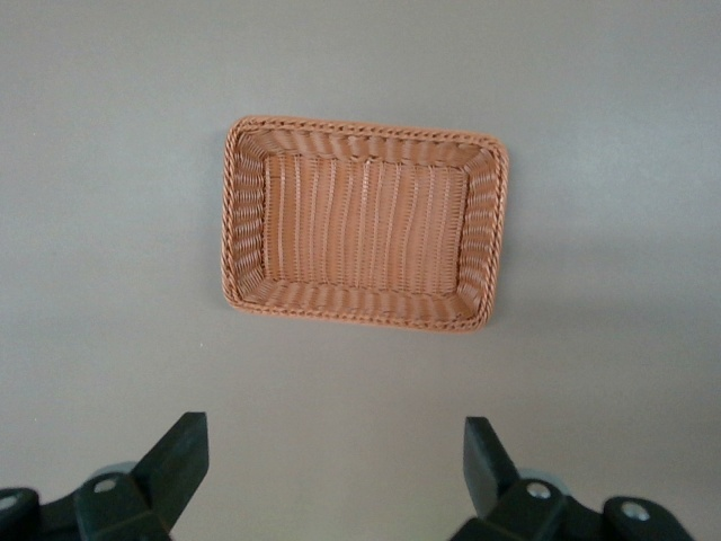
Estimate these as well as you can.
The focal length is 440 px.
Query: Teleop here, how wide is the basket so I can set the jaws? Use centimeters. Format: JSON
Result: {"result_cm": 24.2}
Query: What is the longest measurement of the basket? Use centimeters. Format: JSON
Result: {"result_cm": 34.3}
